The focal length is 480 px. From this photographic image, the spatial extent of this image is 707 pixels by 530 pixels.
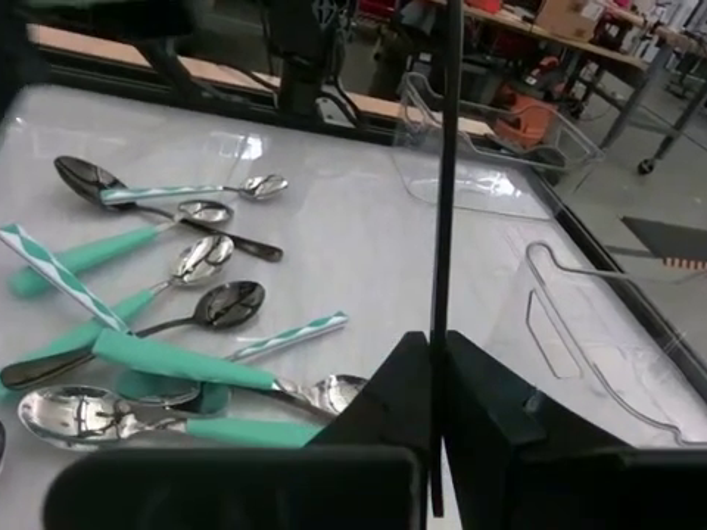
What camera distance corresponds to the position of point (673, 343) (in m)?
0.472

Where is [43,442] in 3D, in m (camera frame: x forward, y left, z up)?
(0.268, 0.168, -0.097)

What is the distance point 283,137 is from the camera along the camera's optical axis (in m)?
0.622

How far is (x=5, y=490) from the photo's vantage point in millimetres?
246

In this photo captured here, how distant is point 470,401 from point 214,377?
26.2 cm

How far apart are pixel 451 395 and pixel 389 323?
0.326 m

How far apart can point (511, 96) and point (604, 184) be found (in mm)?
913

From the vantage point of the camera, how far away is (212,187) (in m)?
0.484

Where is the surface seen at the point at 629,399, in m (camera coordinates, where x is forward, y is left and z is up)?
(0.413, -0.250, -0.122)

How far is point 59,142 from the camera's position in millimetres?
485

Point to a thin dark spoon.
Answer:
(444, 221)

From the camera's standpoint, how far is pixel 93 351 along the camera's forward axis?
29.3 cm

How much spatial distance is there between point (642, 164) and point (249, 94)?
12.942ft

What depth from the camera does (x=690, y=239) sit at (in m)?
2.907

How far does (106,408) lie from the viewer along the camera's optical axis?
0.275 meters

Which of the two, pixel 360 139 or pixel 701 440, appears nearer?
pixel 701 440

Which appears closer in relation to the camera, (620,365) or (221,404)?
(221,404)

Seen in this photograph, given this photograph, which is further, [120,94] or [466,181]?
[466,181]
